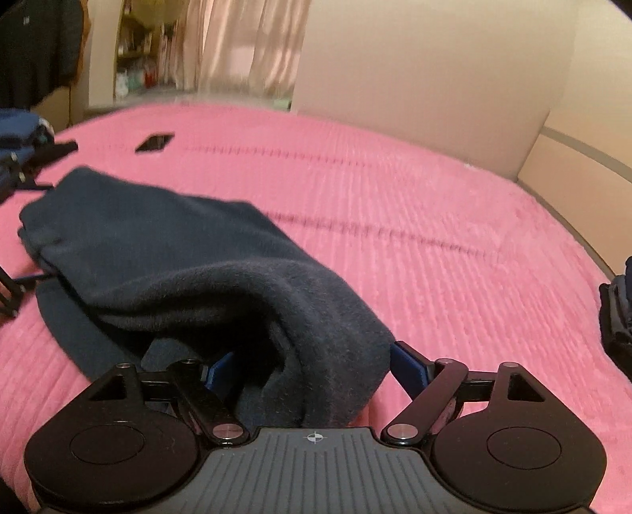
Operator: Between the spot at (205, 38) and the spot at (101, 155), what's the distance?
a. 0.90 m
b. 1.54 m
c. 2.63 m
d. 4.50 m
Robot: b
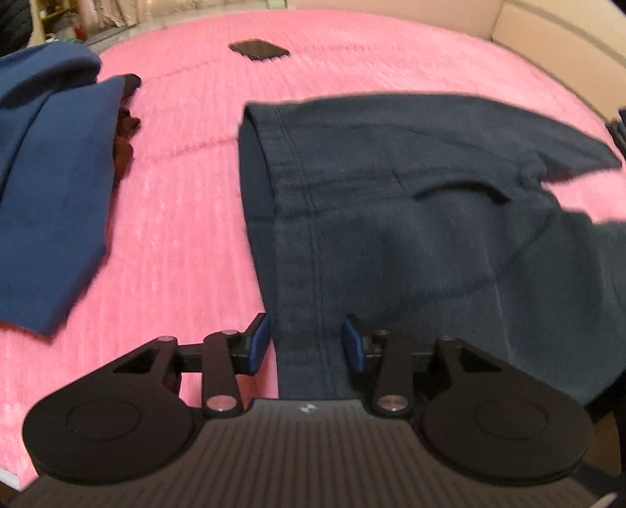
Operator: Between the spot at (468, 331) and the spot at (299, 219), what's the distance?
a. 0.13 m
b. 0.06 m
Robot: a
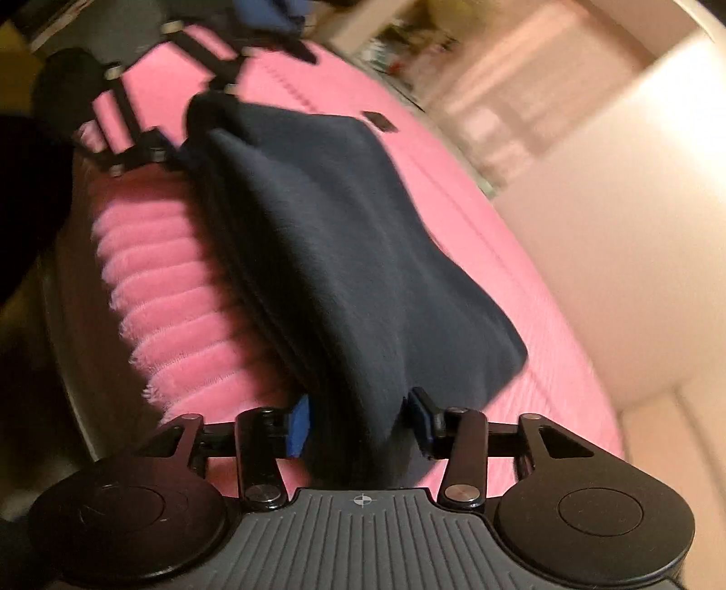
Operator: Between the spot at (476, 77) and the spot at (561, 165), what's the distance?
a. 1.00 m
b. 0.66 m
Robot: a
